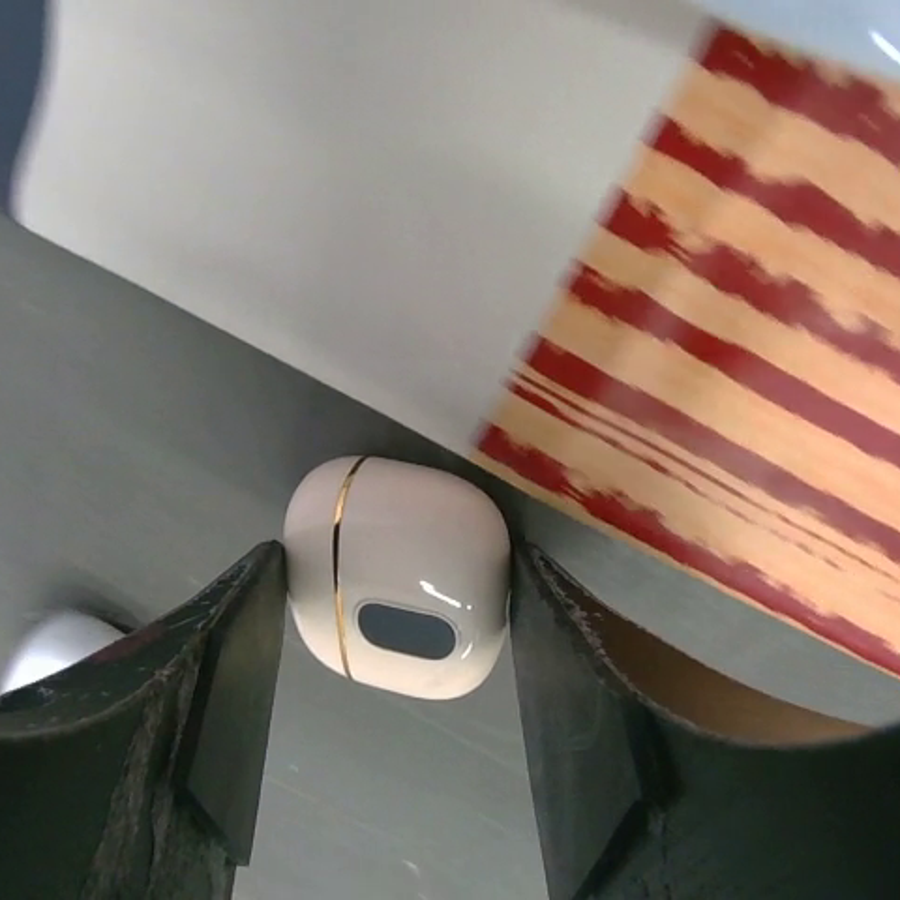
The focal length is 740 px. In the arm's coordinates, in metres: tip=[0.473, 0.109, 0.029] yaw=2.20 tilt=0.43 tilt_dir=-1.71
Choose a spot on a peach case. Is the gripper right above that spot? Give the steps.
Peach case: pixel (400, 610)
Going straight down, the gripper lands at: (399, 555)
Offset right in the image ~ 0.004 m
Offset up in the image ~ -0.003 m
Image right, in the arm's axes = (cos(yaw), sin(yaw)) = (cos(2.20), sin(2.20)) = (-0.589, 0.808)
Image up, in the arm's axes = (-sin(yaw), cos(yaw)) = (-0.808, -0.589)
Move = offset right * image right + offset up * image up = 0.004 * (-0.589, 0.808) + (-0.003) * (-0.808, -0.589) = (0.000, 0.005) m
Target = tip + move = (0.473, 0.109) + (0.000, 0.005) = (0.473, 0.114) m
Length of the move = sqrt(0.000**2 + 0.005**2) = 0.005 m
Lined up (within 0.02 m)? 0.005 < 0.02, so yes
